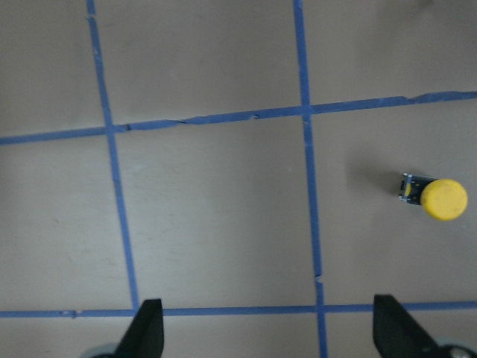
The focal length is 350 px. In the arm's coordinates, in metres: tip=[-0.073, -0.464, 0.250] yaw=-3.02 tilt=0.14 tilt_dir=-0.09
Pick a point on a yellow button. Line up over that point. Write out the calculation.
Yellow button: pixel (444, 199)
Spot straight below the gripper: (280, 209)
Gap right in the picture ≈ 0.151 m
Gap up in the picture ≈ 0.024 m
Picture right, in the arm's axes = (cos(yaw), sin(yaw)) = (cos(-3.02), sin(-3.02)) = (-0.993, -0.121)
Picture up, in the arm's axes = (-sin(yaw), cos(yaw)) = (0.121, -0.993)
Move = gap right × picture right + gap up × picture up = 0.151 × (-0.993, -0.121) + 0.024 × (0.121, -0.993) = (-0.147, -0.042) m
Target = tip + move = (-0.073, -0.464) + (-0.147, -0.042) = (-0.220, -0.506) m
Distance to move = √((-0.147)² + (-0.042)²) = 0.153 m
Lined up before moving (within 0.02 m)? 0.153 ≥ 0.02, so no
